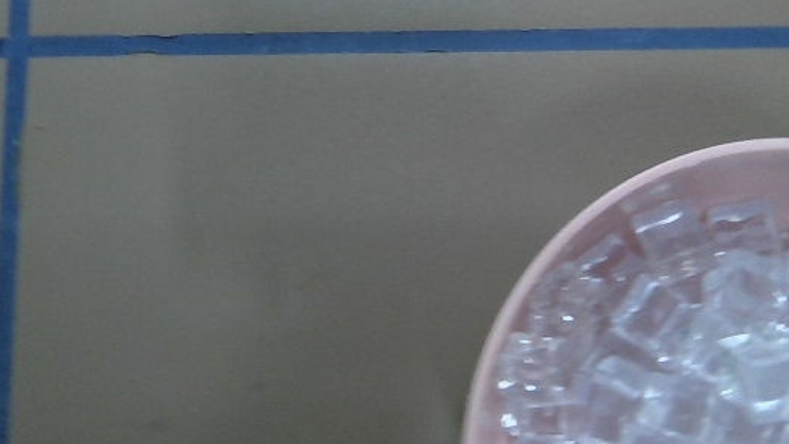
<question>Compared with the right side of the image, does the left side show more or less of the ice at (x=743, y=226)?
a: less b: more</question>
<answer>a</answer>
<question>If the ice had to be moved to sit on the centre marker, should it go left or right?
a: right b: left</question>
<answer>b</answer>
